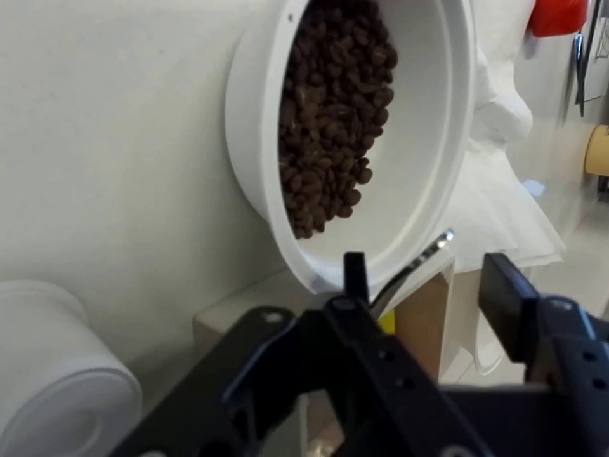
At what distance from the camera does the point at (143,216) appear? 175 millimetres.
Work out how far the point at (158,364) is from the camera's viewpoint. 198 millimetres.
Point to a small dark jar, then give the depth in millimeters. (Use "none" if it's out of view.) none
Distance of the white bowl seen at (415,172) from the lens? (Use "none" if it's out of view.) 244 millimetres.
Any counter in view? Yep.
